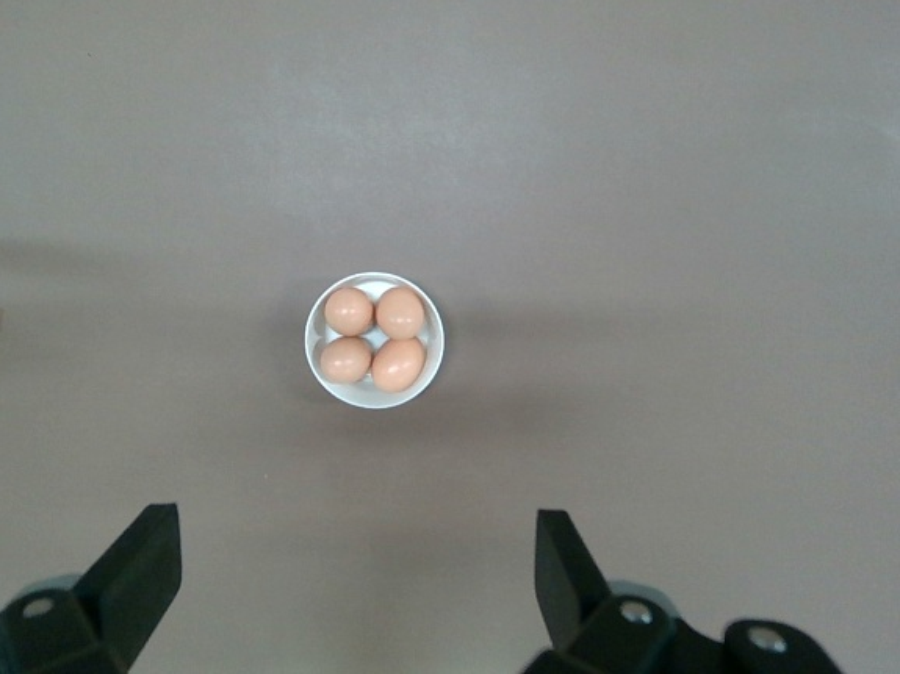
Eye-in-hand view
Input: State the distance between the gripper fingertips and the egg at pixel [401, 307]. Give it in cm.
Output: Close to 35.1 centimetres.
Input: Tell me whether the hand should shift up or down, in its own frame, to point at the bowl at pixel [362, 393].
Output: Shift down.
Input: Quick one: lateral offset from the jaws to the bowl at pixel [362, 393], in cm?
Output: Roughly 2.1 centimetres to the left.
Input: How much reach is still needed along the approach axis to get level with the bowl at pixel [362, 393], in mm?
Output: Approximately 363 millimetres.
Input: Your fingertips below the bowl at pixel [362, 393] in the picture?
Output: Yes.
